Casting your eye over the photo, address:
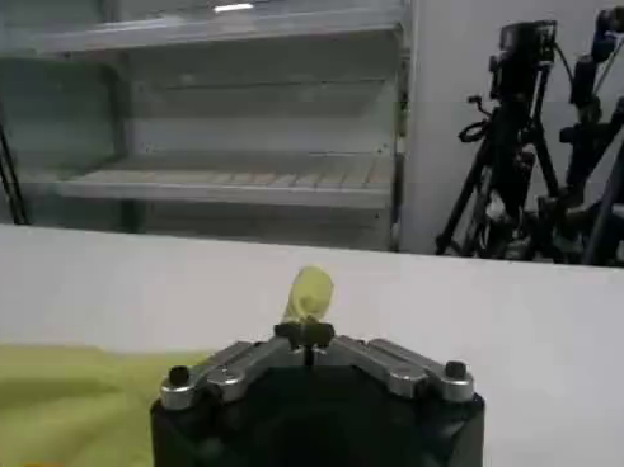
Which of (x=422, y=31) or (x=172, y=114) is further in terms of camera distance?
(x=172, y=114)

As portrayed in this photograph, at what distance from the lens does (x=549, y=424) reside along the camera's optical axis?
0.26 m

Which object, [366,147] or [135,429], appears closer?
[135,429]

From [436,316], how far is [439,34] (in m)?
1.06

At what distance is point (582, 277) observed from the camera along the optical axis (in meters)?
0.43

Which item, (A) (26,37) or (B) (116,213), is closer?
(A) (26,37)

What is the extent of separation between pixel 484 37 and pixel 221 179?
0.82 m

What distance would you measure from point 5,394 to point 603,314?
45.5cm

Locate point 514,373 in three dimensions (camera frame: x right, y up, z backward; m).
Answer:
(0.142, -0.099, -0.299)

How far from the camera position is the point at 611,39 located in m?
0.87

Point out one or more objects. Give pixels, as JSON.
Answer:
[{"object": "small peak", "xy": [308, 296]}]

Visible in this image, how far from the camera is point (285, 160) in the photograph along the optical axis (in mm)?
1228

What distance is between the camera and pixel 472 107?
3.992ft

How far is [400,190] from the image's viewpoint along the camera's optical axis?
81.4cm

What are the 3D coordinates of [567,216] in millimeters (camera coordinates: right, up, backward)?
(571, 38, -962)

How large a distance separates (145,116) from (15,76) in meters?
0.42

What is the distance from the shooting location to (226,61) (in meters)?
1.27

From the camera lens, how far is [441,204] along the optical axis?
132.1 centimetres
